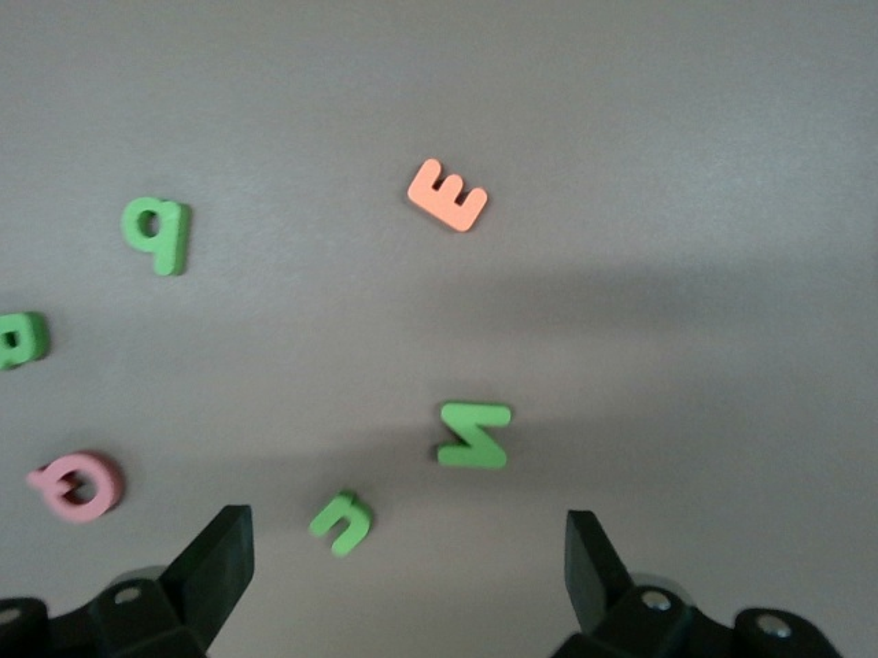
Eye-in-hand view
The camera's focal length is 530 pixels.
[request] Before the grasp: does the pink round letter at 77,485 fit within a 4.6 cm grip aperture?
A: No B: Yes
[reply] B: Yes
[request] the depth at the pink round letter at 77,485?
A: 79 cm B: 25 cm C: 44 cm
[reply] B: 25 cm
